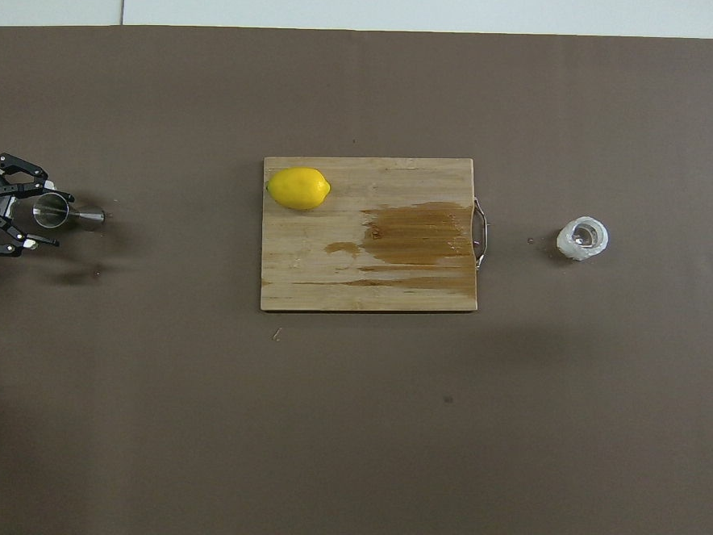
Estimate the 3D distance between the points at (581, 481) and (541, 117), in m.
0.576
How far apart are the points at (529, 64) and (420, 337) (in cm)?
49.0
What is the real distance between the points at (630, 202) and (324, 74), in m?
0.543
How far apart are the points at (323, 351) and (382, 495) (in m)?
0.229
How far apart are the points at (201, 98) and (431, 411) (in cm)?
62.6
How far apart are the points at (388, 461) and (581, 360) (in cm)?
33.8
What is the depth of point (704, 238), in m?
0.887
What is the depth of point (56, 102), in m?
0.906
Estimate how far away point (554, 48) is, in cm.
93.2
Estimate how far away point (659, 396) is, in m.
0.855
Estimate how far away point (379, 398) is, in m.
0.850
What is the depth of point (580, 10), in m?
0.940
